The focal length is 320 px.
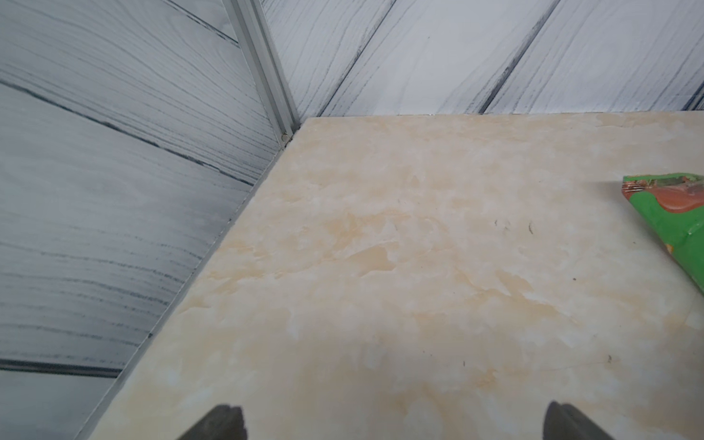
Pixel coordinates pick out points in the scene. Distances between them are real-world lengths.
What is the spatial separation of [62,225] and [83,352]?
0.097 m

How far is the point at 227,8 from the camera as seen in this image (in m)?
0.380

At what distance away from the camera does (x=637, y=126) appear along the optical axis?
0.313m

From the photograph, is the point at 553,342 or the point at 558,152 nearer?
the point at 553,342

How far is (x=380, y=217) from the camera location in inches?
11.37

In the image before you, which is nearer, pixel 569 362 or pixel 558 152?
pixel 569 362

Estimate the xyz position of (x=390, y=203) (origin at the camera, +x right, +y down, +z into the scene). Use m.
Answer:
(0.038, -0.013, 0.299)

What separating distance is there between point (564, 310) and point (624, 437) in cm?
6.9

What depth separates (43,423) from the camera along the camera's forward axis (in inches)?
9.96

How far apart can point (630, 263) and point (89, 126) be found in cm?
42.6

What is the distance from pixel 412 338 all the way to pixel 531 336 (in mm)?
75

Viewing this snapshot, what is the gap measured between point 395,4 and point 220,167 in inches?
10.54

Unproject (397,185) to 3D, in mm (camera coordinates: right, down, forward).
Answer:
(47, -32, 317)

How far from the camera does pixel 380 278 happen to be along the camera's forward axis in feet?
0.800

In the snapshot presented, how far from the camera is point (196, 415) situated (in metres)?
0.202

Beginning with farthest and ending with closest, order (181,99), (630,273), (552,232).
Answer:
(181,99) → (552,232) → (630,273)

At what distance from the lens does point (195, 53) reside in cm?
37.1

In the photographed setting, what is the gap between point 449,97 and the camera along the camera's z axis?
385mm

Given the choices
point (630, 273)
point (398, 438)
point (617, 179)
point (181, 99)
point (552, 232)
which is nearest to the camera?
point (398, 438)

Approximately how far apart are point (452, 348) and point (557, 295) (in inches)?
3.21

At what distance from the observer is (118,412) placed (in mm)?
214

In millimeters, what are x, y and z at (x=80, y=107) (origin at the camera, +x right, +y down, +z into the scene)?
(-212, -83, 275)

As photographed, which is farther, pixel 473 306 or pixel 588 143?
pixel 588 143
